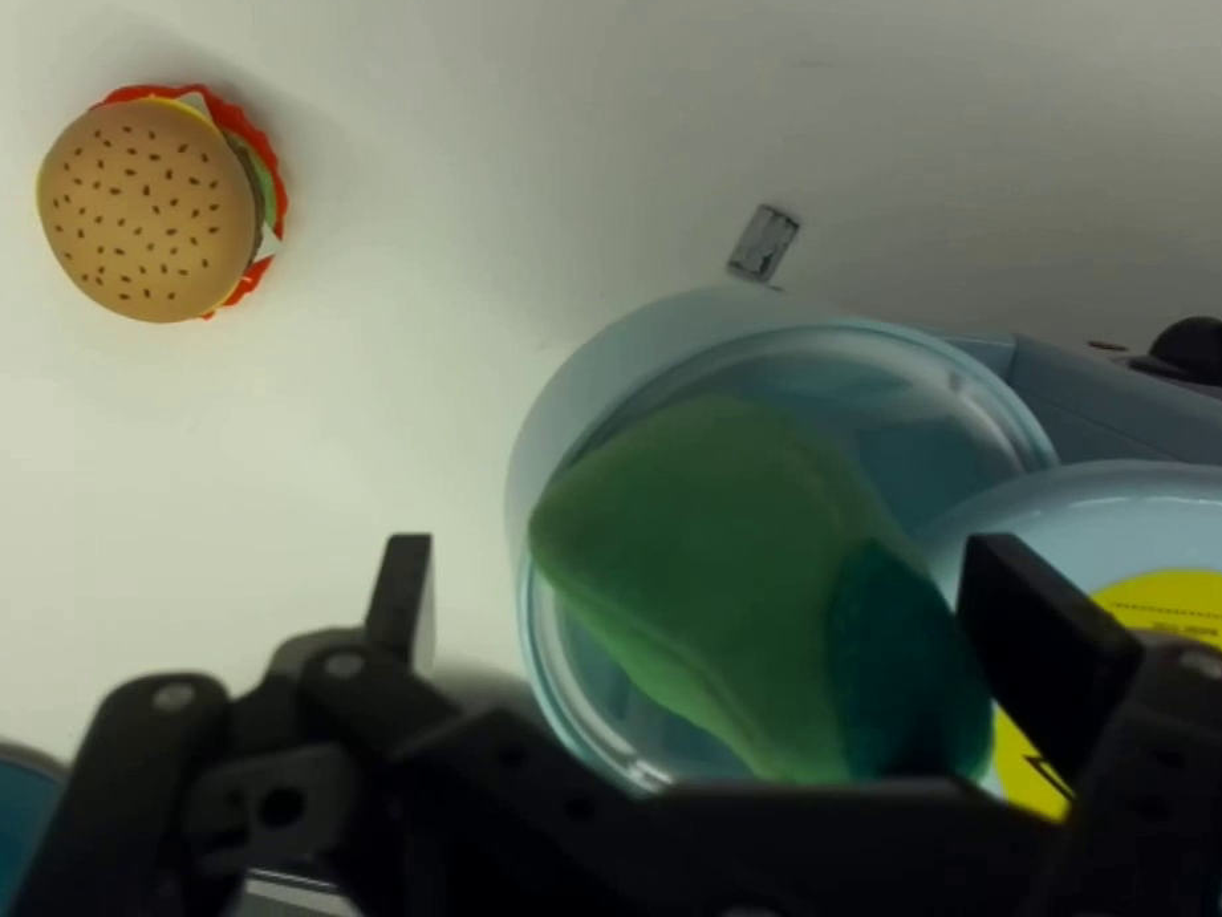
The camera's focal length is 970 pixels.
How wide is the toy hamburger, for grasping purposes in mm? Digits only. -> 81
